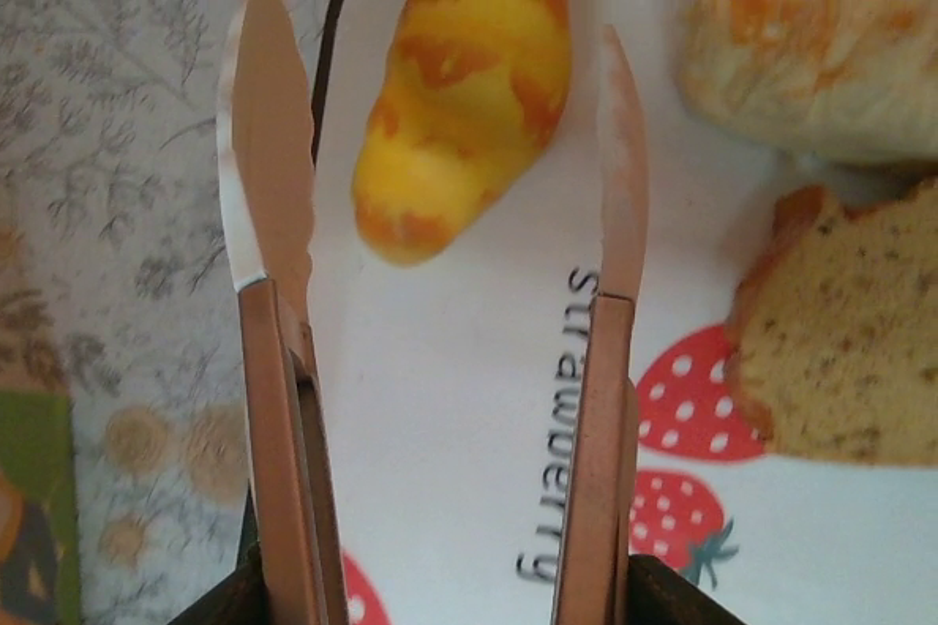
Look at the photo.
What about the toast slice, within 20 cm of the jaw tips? Yes
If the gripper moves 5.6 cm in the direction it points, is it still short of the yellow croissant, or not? Yes
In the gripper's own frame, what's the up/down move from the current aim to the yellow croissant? Up: 6.2 cm
